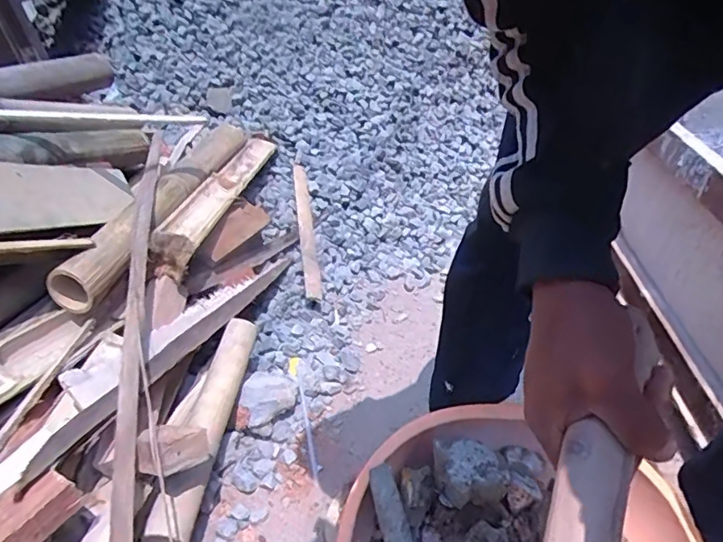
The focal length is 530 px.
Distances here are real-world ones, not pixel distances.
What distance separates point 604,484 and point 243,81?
4.368ft

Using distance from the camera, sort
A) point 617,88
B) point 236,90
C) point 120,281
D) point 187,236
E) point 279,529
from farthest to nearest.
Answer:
point 236,90 > point 187,236 > point 120,281 > point 279,529 > point 617,88

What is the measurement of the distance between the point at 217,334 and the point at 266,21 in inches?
41.06

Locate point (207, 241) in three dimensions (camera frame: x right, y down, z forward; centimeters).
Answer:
(-26.1, -5.0, 89.0)

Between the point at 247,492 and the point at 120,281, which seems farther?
the point at 120,281

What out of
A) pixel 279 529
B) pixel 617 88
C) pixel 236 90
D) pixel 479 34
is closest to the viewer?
pixel 617 88

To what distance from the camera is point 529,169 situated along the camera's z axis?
33.7cm

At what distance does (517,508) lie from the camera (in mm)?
604

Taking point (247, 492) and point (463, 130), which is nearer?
point (247, 492)

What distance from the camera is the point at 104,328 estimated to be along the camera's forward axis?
2.444 feet

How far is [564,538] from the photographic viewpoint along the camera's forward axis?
0.839 feet

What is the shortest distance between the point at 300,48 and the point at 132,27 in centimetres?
42.9

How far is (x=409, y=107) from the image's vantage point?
1440 millimetres

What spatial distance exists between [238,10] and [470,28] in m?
0.667

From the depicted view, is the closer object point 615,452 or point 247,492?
point 615,452

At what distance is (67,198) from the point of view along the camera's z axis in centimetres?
78.3

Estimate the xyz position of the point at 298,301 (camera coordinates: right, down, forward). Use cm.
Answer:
(-12.2, 5.8, 101.7)

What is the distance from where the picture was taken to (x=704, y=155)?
854mm

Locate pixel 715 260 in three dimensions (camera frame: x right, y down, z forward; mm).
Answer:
(575, -16, 877)

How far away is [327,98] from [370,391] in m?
0.840

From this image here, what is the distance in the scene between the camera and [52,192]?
75.3cm

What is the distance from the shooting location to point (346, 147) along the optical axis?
133.0 cm

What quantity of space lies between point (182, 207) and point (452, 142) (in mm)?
817
